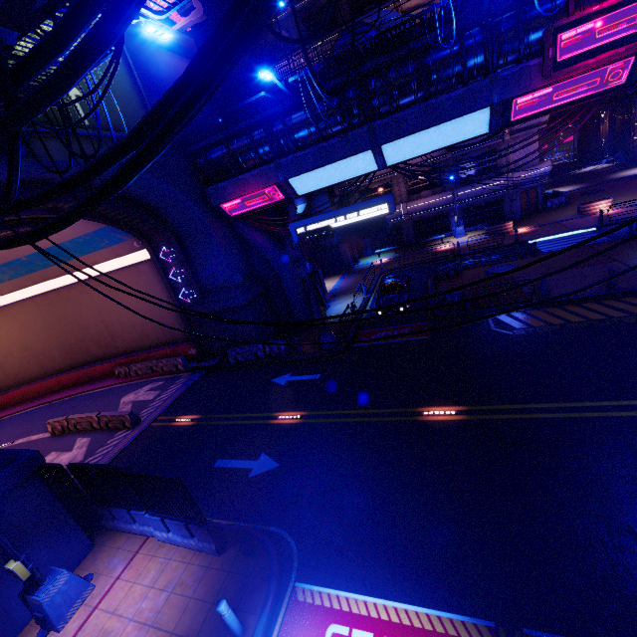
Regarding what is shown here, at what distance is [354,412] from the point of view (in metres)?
13.0

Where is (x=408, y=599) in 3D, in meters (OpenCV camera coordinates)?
(1.93, 6.04, 6.84)

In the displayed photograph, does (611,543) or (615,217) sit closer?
(611,543)

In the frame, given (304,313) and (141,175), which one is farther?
(304,313)

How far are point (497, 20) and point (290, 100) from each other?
871cm

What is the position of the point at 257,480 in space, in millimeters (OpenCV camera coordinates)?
(-2152, 5685, 11195)

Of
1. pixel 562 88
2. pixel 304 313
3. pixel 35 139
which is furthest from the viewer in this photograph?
pixel 304 313

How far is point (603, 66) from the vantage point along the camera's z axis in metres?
11.7

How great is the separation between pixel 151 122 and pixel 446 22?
14.2 meters

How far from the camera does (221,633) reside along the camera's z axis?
7125mm

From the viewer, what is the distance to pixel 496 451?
945cm

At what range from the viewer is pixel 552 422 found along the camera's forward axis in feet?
32.1

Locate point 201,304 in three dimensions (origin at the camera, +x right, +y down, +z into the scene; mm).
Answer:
(-7625, -941, 20766)

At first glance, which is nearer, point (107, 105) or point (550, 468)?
point (550, 468)

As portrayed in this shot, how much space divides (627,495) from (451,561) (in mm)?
4406

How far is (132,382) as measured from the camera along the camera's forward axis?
2342 cm

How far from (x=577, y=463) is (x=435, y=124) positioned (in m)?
13.5

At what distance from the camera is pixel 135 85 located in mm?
14344

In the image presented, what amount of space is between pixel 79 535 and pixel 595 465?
596 inches

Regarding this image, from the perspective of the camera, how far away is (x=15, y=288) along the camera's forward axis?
920 inches

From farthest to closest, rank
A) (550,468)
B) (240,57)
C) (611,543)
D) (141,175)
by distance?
(141,175) → (550,468) → (611,543) → (240,57)

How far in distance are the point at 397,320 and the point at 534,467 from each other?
1166 cm

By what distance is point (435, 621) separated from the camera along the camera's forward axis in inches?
251
